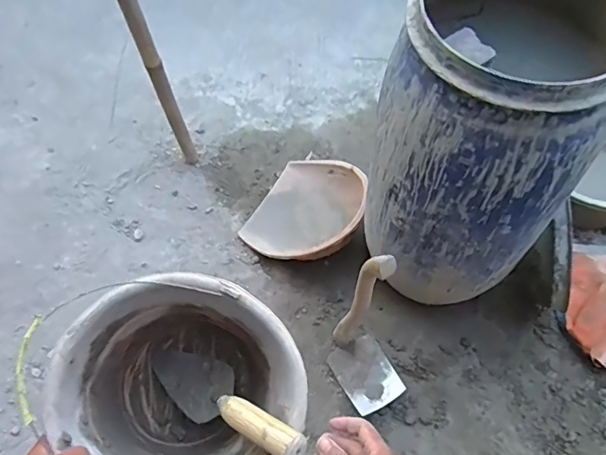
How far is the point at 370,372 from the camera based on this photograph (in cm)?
150.3

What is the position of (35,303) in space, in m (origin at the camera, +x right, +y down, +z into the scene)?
(-0.883, 0.256, 1.628)

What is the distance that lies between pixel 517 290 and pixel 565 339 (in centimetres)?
22.2

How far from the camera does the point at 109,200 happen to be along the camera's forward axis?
74.82 inches

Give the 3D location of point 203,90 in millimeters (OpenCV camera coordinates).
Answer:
(-424, -582, 2156)

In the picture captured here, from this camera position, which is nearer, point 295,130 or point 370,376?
point 370,376

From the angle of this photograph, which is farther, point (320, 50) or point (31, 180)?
point (320, 50)

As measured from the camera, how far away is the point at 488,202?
3.275 feet

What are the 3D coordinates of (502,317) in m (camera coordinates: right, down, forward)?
(0.687, 0.311, 1.630)

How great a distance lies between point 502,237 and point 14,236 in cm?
162.0

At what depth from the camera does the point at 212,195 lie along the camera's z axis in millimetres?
1929

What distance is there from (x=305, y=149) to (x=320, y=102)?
0.839 feet

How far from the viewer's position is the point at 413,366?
153.7 cm

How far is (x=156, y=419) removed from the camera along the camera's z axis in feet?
2.357

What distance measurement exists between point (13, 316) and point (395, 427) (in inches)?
50.63

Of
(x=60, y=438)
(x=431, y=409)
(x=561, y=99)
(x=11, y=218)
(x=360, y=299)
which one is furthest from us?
(x=11, y=218)

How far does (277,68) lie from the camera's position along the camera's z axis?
2.237 meters

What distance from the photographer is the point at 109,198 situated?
1.905m

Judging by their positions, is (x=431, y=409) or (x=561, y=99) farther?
(x=431, y=409)

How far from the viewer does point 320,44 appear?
91.00 inches

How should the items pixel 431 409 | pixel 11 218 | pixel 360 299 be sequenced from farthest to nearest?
pixel 11 218
pixel 431 409
pixel 360 299

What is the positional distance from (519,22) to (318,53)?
1.270 meters

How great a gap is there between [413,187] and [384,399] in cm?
72.6
